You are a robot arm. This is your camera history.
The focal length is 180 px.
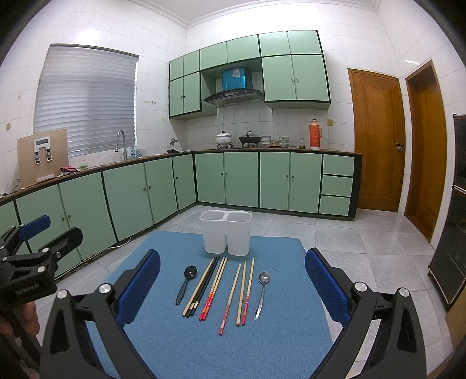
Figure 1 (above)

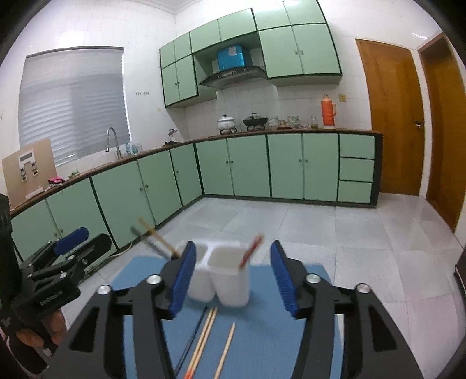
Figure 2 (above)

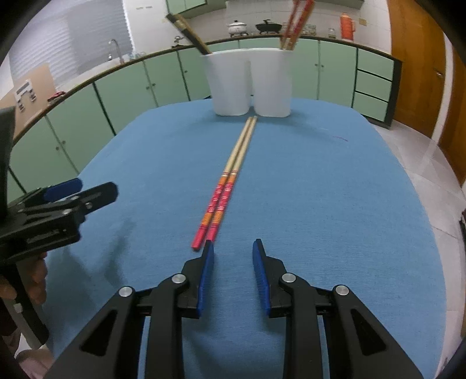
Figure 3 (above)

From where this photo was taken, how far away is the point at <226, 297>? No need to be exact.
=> 0.1m
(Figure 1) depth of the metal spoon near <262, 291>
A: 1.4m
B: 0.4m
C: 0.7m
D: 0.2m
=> B: 0.4m
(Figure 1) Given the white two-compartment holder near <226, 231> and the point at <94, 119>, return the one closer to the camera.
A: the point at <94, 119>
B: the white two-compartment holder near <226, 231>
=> B: the white two-compartment holder near <226, 231>
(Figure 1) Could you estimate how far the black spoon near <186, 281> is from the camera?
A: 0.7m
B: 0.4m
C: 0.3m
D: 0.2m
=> B: 0.4m
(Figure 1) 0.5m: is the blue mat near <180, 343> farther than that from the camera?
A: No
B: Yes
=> A: No
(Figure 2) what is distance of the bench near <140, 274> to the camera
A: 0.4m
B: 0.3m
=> A: 0.4m
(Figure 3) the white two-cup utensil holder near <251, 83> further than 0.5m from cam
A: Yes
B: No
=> B: No
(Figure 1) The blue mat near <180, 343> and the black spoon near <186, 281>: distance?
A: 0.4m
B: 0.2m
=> B: 0.2m
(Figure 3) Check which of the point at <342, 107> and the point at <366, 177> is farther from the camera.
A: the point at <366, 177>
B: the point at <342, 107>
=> B: the point at <342, 107>
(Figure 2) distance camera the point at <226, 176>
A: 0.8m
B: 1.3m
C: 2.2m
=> C: 2.2m
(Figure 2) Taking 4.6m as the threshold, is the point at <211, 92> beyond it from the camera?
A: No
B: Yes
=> A: No
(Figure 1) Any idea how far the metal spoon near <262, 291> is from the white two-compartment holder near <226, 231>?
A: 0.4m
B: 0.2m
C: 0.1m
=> B: 0.2m
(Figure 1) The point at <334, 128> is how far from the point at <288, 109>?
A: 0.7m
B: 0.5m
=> A: 0.7m
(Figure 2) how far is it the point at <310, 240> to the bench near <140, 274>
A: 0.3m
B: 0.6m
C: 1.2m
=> C: 1.2m
